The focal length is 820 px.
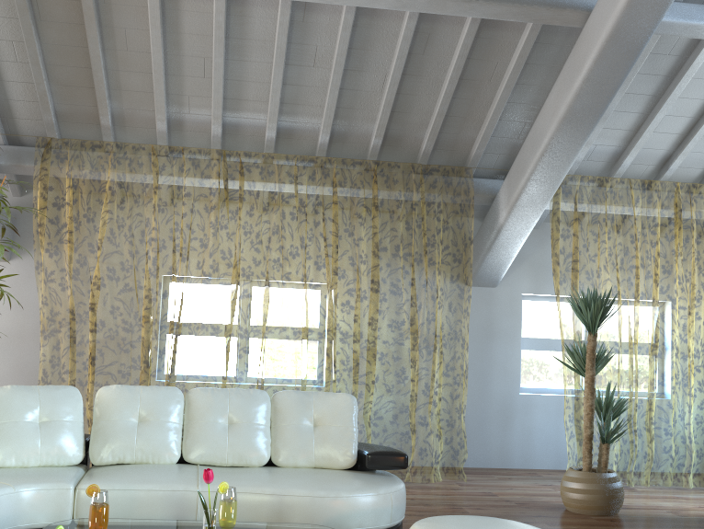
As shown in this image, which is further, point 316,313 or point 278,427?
point 316,313

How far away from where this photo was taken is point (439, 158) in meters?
6.88

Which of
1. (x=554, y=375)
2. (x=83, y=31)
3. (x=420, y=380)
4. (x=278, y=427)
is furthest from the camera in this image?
(x=420, y=380)

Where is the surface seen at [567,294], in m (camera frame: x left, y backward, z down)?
(-3.36, -12.80, 0.47)

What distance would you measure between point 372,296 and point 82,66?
11168 mm

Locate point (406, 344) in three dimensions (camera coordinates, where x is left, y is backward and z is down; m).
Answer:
(-0.80, -12.04, 1.18)

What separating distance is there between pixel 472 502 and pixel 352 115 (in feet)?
9.93

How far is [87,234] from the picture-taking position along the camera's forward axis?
1256cm

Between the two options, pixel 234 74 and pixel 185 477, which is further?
pixel 234 74

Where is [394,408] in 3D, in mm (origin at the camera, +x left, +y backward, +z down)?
(-630, -12078, 2133)

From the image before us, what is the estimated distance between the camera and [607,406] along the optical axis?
18.8 ft

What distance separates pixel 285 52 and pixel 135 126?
58.0 inches

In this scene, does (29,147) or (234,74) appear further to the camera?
(29,147)

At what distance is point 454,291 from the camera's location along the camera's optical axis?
12.6m

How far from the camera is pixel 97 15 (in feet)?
17.8

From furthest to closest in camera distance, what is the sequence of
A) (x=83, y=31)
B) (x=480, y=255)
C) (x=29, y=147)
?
1. (x=480, y=255)
2. (x=29, y=147)
3. (x=83, y=31)

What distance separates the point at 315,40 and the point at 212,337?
7.16 m

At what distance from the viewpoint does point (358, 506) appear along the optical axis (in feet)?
13.0

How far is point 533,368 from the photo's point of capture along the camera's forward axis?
25.5 feet

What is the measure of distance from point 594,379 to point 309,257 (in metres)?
7.18

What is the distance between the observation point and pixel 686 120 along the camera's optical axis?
6574 millimetres

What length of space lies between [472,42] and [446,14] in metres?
0.62

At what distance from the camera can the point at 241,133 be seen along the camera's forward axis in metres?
6.52
